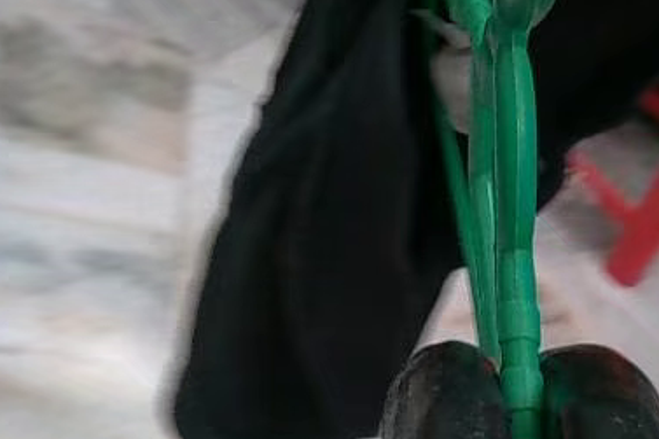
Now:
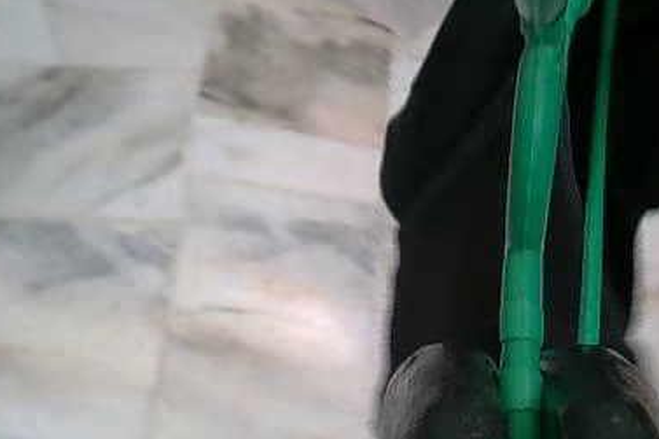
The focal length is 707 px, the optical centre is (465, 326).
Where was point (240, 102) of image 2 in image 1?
[15, 120]
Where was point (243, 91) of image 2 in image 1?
[19, 109]
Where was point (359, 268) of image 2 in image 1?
[156, 301]
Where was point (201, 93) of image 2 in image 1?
out of view
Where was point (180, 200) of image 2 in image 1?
out of view
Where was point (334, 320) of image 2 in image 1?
[130, 357]
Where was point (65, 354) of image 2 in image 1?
out of view
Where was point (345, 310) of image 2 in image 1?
[141, 345]
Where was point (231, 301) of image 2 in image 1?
[5, 340]
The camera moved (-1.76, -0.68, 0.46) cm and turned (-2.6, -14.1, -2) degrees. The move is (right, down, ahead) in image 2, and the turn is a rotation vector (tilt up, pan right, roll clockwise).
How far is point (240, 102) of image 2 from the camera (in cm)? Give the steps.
Same point in image 1: (15, 120)
Lens distortion: small
Without the rotation = (15, 120) rotated by (2.6, 14.1, 2) degrees = (233, 98)
Shift in x = 233 - 240 = -7 px, too small to triangulate
Depth by eye: about 118.2 cm
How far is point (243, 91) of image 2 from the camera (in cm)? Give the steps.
Same point in image 1: (19, 109)
Lens distortion: small
Without the rotation = (19, 109) rotated by (2.6, 14.1, 2) degrees = (236, 88)
Shift in x = 236 - 243 = -7 px, too small to triangulate
Depth by eye: about 119.4 cm
